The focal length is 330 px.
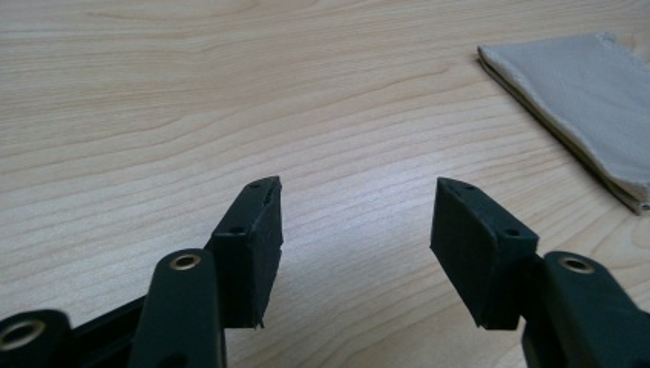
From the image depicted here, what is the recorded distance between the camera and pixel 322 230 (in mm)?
131

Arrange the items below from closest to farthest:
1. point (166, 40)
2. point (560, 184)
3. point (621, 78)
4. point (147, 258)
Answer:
1. point (147, 258)
2. point (560, 184)
3. point (166, 40)
4. point (621, 78)

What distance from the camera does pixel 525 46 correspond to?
0.760ft

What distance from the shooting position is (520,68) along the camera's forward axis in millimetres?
209

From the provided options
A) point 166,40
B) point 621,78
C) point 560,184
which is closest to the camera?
point 560,184

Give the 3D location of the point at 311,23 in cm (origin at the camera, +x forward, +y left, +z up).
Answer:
(21.4, 0.9, 10.4)

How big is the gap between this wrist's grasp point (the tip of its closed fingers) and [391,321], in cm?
4.2

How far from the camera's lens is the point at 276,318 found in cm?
11.1

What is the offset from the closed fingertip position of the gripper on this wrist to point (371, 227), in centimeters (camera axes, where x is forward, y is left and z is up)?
(2.1, -0.9, -1.0)

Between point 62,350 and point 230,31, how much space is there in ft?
0.617

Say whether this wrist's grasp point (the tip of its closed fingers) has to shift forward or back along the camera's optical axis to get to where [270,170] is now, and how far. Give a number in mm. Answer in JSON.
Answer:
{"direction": "forward", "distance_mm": 31}

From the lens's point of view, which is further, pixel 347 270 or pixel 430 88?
pixel 430 88

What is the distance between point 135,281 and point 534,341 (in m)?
0.114

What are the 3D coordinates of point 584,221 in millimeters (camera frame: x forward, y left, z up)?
(151, -119, -17)

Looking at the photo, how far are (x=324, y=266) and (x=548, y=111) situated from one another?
0.508 feet

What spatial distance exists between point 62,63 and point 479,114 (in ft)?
0.717

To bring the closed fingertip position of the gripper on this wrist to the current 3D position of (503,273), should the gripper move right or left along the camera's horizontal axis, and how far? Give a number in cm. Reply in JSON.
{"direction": "right", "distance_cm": 2.8}

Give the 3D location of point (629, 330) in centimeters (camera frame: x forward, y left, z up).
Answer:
(4.9, -4.5, -2.2)

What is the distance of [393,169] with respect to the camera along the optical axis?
0.504ft

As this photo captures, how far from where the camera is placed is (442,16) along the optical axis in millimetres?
244

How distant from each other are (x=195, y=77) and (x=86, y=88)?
0.162 ft

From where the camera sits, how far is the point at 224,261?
7.0 centimetres

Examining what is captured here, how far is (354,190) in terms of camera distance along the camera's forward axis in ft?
0.472

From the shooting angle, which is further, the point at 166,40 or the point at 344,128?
the point at 166,40

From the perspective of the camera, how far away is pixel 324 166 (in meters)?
0.149

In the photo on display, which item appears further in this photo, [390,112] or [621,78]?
[621,78]

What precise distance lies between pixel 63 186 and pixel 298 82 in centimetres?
11.5
